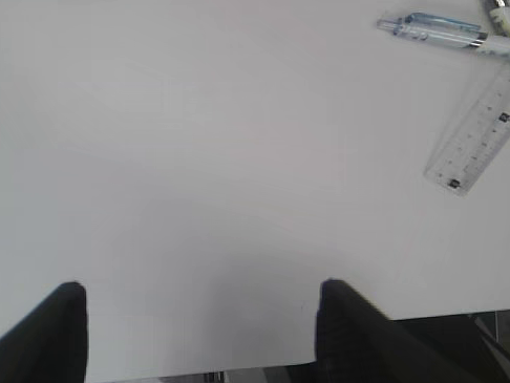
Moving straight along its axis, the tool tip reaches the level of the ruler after 22 centimeters.
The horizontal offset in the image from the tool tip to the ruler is 19 centimeters right.
